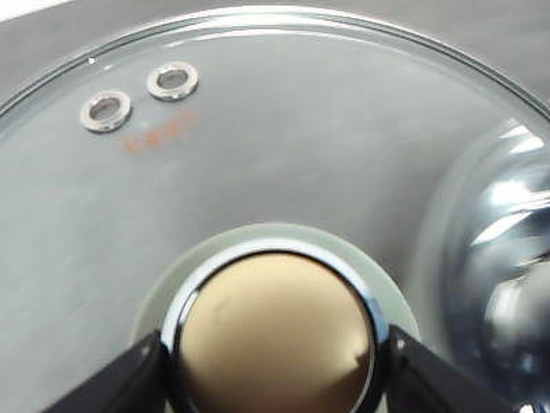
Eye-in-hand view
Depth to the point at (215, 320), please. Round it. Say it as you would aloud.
twelve centimetres
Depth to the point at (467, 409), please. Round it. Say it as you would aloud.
nine centimetres
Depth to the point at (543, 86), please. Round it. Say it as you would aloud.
fifty centimetres
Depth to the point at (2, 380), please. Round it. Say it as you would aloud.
forty-one centimetres
